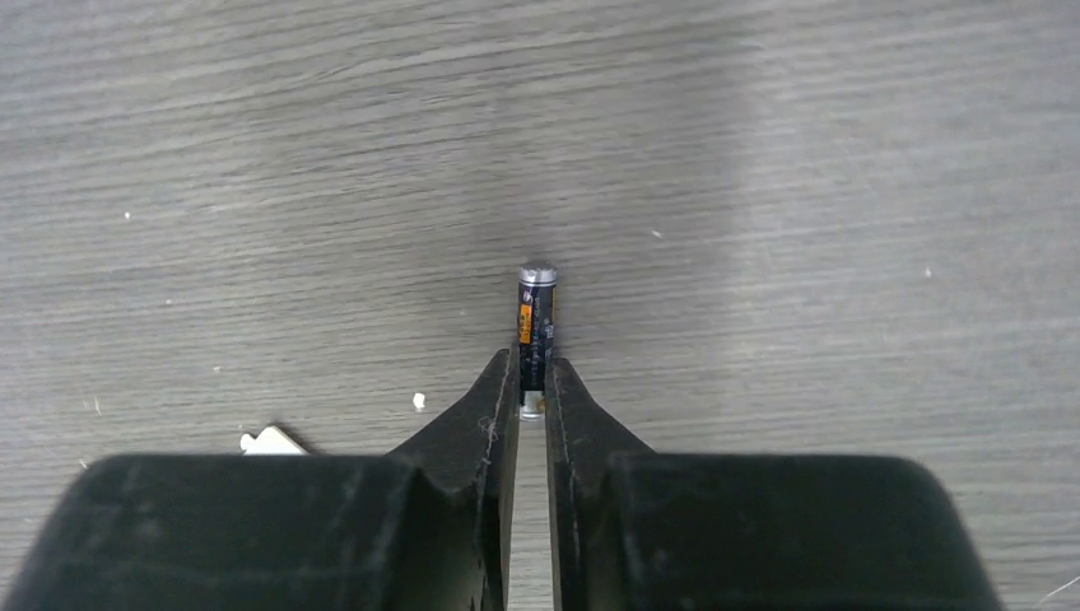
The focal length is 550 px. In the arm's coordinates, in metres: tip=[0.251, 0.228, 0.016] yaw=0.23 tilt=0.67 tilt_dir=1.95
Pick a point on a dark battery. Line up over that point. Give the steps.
Dark battery: pixel (538, 274)
Where the gripper would land: (531, 369)
Offset right in the image ≈ 0.002 m
Offset up in the image ≈ 0.025 m
Image right, in the arm's axes = (cos(yaw), sin(yaw)) = (cos(0.23), sin(0.23)) = (0.974, 0.228)
Image up, in the arm's axes = (-sin(yaw), cos(yaw)) = (-0.228, 0.974)
Move = offset right · image right + offset up · image up = 0.002 · (0.974, 0.228) + 0.025 · (-0.228, 0.974) = (-0.004, 0.025) m
Goal = tip + move = (0.251, 0.228) + (-0.004, 0.025) = (0.247, 0.253) m
Distance to move = √((-0.004)² + 0.025²) = 0.025 m
Lined up before moving (within 0.02 m)? 0.025 ≥ 0.02, so no
